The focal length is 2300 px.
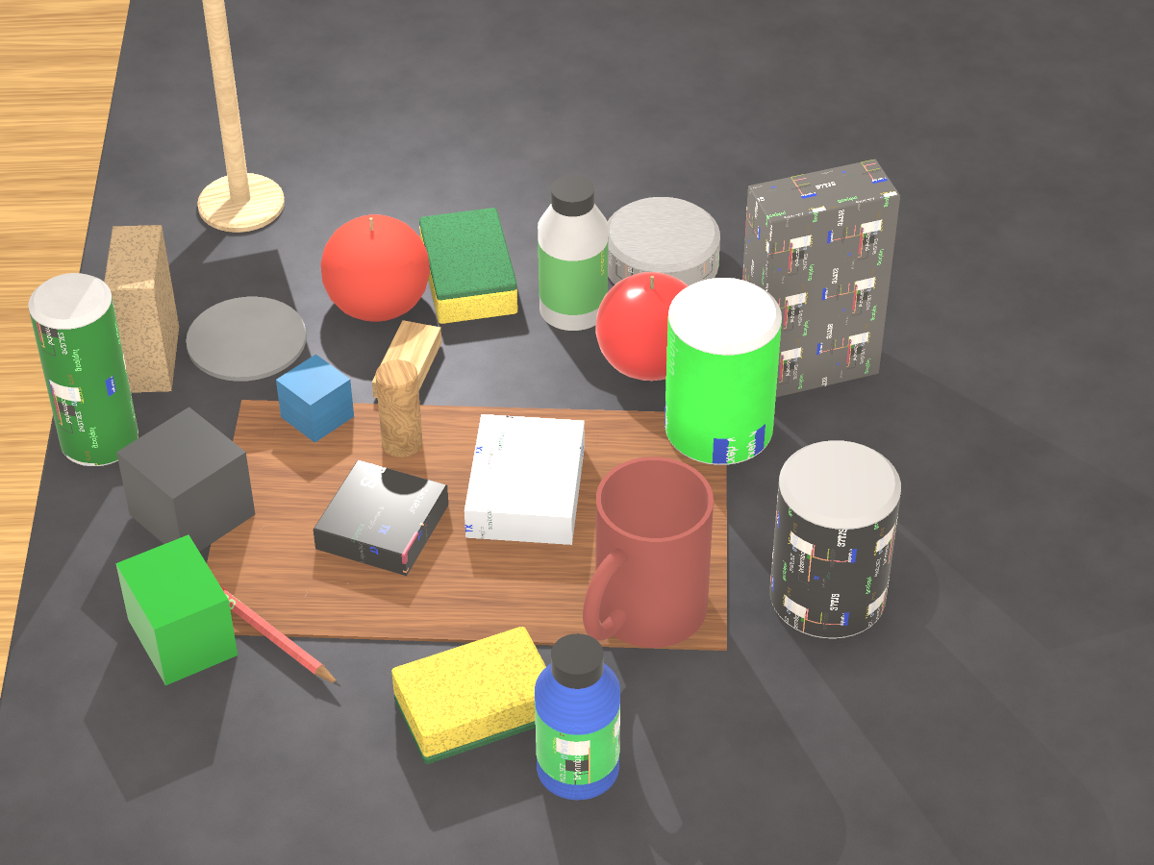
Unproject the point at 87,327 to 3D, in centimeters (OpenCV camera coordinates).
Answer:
(-31.3, -6.7, 146.7)

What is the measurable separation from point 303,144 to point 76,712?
1.872 ft

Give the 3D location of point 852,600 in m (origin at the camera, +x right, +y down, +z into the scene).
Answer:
(0.170, 0.104, 1.418)

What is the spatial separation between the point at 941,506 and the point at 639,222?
1.060ft

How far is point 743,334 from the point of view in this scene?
1.481 meters

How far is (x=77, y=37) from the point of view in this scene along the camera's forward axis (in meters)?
2.990

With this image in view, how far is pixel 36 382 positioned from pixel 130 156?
0.790 meters

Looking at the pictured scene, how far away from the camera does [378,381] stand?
4.975ft

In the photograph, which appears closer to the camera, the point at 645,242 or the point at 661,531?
the point at 661,531

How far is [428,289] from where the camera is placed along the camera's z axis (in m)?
1.684

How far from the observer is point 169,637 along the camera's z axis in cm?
139.7

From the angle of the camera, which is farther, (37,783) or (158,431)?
(158,431)

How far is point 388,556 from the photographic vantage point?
4.840 ft

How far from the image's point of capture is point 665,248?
5.452 ft

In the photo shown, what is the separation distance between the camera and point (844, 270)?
1.536 metres

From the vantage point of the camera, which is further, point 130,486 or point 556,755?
point 130,486

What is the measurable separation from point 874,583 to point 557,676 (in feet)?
0.758

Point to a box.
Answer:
(525, 480)
